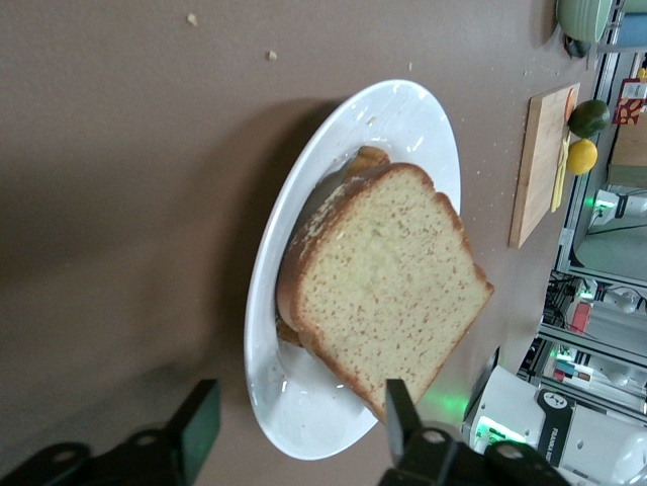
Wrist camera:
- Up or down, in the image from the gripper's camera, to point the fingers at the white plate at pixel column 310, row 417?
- Down.
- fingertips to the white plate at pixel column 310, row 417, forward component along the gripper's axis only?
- Roughly 6.0cm.
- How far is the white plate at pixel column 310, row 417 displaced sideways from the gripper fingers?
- 0.1cm to the right.
